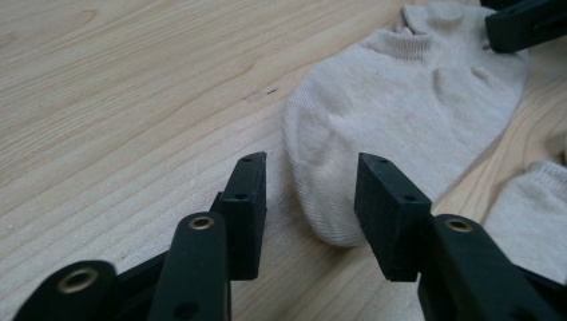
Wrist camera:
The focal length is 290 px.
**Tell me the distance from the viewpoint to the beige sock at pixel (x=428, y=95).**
146 millimeters

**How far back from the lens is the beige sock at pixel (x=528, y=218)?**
118 millimeters

